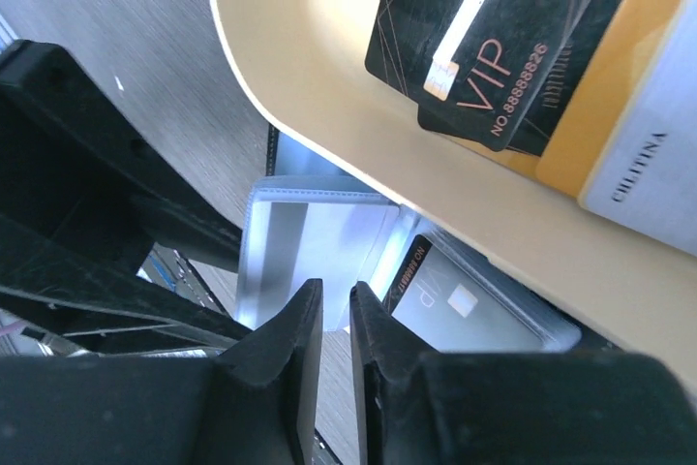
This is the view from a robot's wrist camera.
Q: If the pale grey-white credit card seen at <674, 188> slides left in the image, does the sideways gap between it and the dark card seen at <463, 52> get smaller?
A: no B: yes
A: B
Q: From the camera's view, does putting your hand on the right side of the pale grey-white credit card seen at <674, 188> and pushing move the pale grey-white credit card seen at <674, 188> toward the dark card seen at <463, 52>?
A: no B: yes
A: B
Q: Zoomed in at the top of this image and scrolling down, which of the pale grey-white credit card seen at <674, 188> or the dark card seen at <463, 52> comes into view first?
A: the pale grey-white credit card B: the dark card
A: B
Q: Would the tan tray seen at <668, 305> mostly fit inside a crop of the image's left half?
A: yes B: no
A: B
